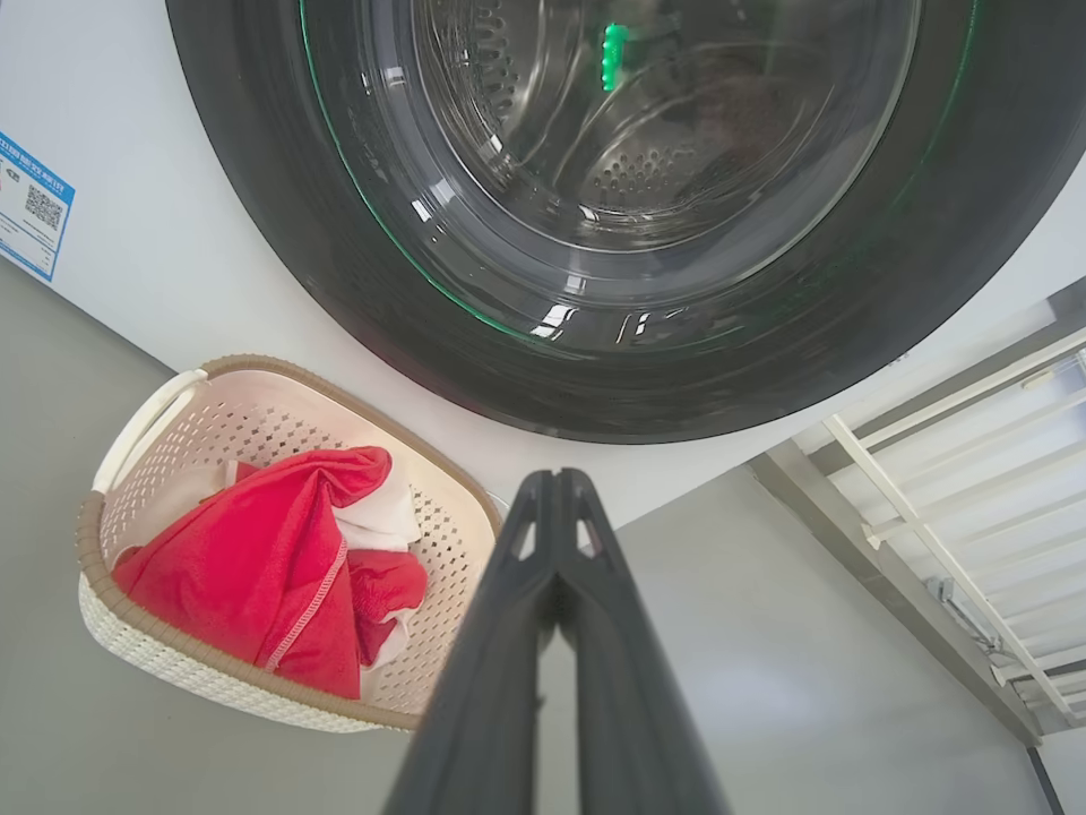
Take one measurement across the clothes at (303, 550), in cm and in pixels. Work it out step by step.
Physical span ≈ 19.9 cm
Edge pixels: (197, 506), (422, 600)
Span in pixels = √((422 − 197)² + (600 − 506)²) = 244 px
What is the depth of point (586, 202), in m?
0.40
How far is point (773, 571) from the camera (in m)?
1.35
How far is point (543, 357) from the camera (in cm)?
39.5
